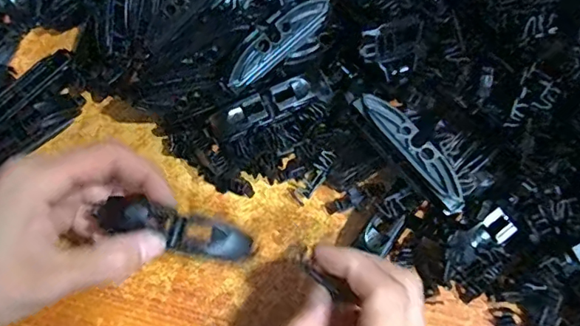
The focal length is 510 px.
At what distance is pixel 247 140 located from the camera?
29.9 cm

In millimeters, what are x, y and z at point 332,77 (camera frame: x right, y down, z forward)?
(25, -51, 303)

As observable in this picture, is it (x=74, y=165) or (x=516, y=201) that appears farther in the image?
(x=516, y=201)

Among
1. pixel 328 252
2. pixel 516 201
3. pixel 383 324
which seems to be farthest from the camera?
pixel 516 201

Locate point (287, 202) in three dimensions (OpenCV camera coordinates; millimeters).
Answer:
(-1, 24, 305)

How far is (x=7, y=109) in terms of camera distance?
32.1cm

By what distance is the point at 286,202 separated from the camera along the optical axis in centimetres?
30.5

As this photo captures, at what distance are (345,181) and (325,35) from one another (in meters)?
0.086

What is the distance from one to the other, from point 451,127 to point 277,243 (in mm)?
117

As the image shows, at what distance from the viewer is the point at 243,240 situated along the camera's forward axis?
0.252 meters

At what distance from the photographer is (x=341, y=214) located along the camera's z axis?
0.988 feet

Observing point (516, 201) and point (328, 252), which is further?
point (516, 201)

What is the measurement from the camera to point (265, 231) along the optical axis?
11.76 inches

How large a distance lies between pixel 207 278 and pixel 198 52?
0.434 feet

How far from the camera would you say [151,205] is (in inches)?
9.49

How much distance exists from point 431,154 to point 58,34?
0.902 ft

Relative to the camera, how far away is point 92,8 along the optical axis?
0.336 meters

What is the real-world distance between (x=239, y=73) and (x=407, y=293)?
0.145 m

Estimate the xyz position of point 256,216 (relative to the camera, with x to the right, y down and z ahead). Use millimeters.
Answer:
(-20, 31, 303)

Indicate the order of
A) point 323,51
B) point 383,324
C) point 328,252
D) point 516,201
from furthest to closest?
point 323,51 → point 516,201 → point 328,252 → point 383,324

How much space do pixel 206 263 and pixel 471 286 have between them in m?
0.144

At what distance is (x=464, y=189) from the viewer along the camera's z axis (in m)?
0.268

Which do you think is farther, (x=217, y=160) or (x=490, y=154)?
(x=217, y=160)
